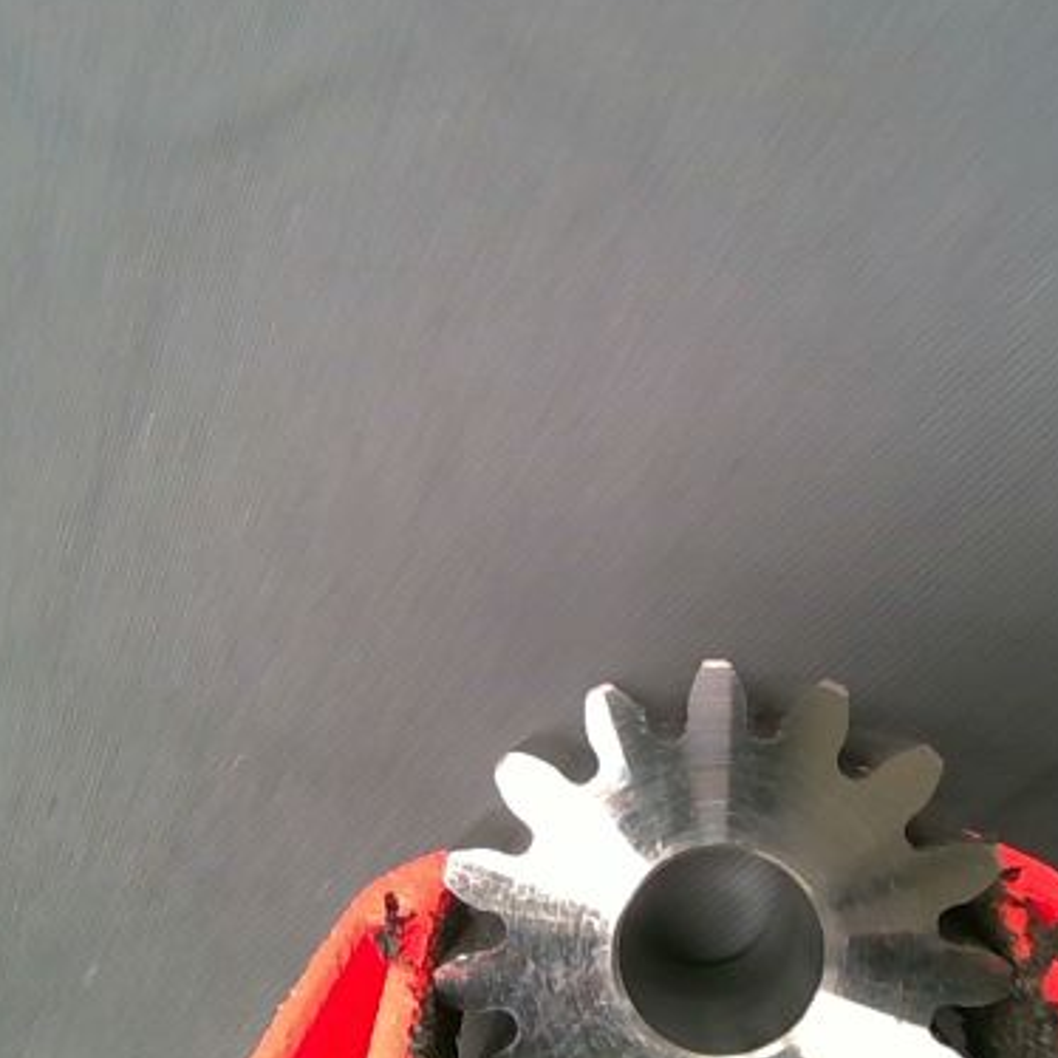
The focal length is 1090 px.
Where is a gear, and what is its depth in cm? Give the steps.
Position in the image: (722, 971)
Edge pixels: (473, 951), (985, 951)
Size in pixels = 985 - 473 = 512 px
True size: about 3.7 cm
Distance = focal length * true size / size in pixels = 1090 * 3.7 / 512 = 7.9 cm
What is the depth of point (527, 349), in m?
0.104
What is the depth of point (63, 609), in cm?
10.6
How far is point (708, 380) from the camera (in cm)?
10.3
